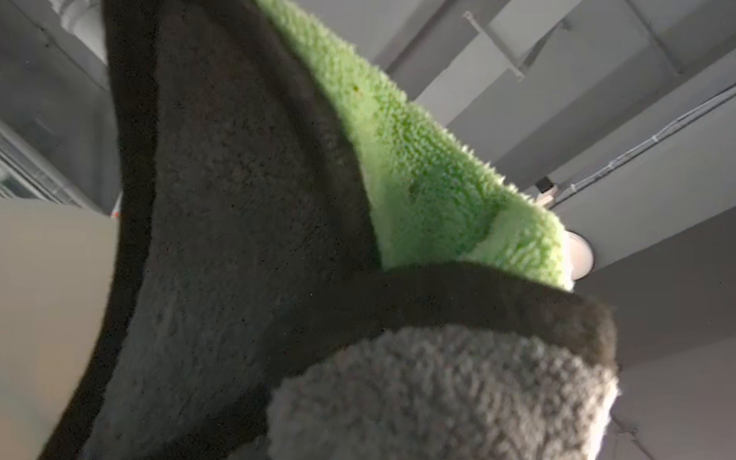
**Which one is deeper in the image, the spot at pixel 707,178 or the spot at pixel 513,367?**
the spot at pixel 707,178

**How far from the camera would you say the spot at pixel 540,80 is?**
about 7.3 feet

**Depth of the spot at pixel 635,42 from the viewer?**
about 6.5 feet

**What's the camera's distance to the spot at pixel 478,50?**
about 5.8 feet

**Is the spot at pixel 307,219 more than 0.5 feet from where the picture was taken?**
no

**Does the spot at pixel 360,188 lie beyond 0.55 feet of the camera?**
no

